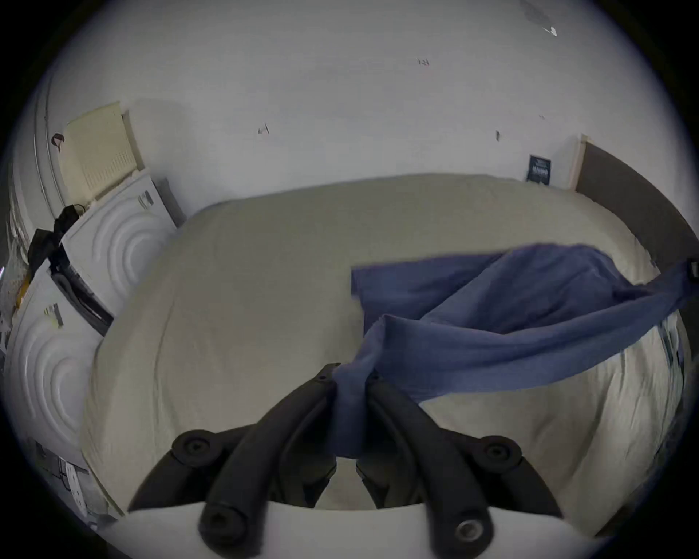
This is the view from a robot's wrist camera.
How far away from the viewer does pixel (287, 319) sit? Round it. 29 centimetres.
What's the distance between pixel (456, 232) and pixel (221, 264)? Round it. 54 centimetres.
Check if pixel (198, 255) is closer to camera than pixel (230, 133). Yes.
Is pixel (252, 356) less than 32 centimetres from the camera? Yes.
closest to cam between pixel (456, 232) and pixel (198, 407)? Pixel (198, 407).
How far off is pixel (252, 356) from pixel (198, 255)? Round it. 41 centimetres.
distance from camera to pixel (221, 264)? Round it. 43 centimetres.
